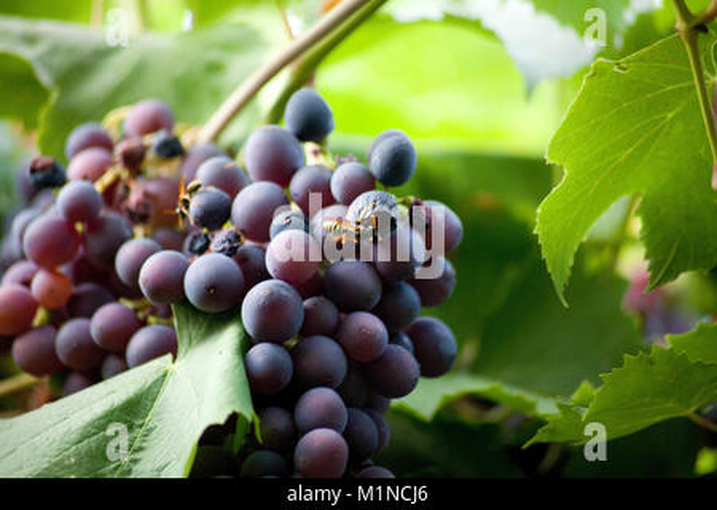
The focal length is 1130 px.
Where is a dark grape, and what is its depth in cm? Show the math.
Location: (273, 311)
Edges: (242, 319), (301, 305)
Size in pixels = sqrt((301 - 242)^2 + (319 - 305)^2) = 61 px
Physical size ≈ 1.6 cm
Distance = focal length * physical size / size in pixels = 1130 * 1.6 / 61 = 29.6 cm
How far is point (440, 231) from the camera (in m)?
0.324
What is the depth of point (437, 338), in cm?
33.7
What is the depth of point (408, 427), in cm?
38.8
